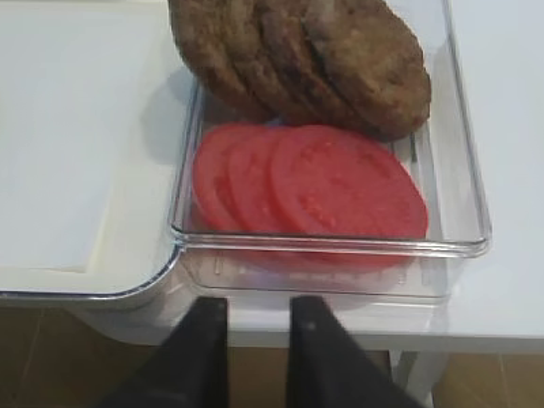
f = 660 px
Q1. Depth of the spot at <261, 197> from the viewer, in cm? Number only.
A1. 30.2

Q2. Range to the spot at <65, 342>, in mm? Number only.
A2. 1234

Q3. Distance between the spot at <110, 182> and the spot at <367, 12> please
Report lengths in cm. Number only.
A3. 16.7

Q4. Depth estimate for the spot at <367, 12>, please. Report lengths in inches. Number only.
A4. 14.4

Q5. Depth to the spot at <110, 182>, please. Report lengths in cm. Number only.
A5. 35.2

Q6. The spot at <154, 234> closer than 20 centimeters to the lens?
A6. no

